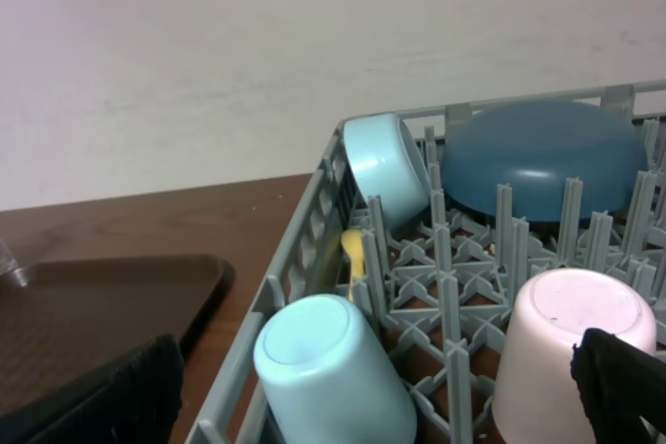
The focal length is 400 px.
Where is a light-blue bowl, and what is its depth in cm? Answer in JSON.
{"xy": [384, 158], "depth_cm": 35.3}
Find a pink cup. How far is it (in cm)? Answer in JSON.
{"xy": [574, 300], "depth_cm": 17.9}
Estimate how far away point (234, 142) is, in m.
0.607
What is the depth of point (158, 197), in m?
0.637
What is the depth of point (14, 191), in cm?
67.1
